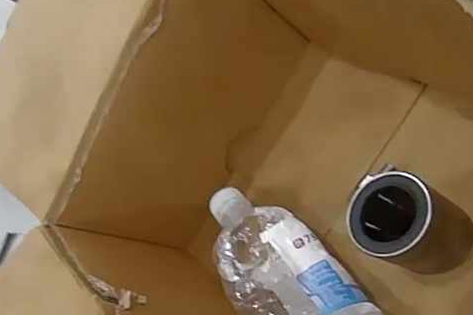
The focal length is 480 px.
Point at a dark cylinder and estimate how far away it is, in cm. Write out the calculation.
Position in the image: (394, 213)
Edge pixels: (397, 262), (426, 184)
Apparent size = √((426 − 397)² + (262 − 184)²) = 83 px
Physical size ≈ 4.7 cm
Distance = focal length × physical size ÷ apparent size = 480 × 4.7 ÷ 83 = 27.2 cm
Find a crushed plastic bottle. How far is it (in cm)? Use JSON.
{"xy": [298, 297], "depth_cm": 34.4}
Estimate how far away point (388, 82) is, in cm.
36.2
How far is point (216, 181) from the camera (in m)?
0.453
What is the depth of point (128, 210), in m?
0.410
